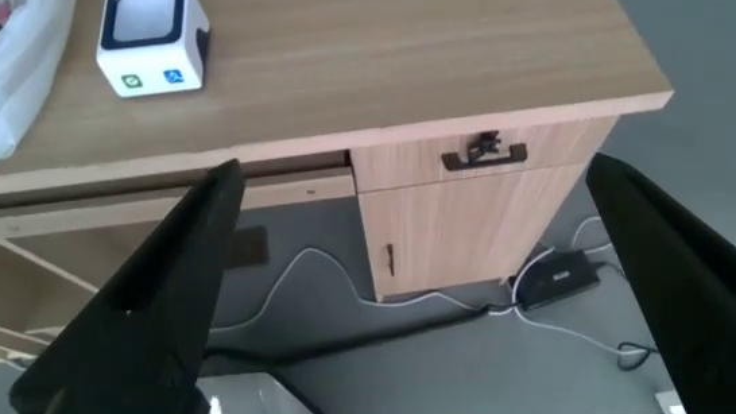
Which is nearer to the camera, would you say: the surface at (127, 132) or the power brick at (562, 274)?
surface at (127, 132)
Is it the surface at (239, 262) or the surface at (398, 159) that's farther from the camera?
surface at (239, 262)
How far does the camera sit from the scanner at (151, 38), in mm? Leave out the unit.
453
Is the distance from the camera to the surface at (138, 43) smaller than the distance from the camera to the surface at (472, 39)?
yes
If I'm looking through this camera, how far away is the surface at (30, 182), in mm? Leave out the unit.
462
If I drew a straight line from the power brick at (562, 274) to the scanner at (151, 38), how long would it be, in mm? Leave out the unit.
1056
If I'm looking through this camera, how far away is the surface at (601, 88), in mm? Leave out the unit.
491
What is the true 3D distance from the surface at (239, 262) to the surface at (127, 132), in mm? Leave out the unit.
666
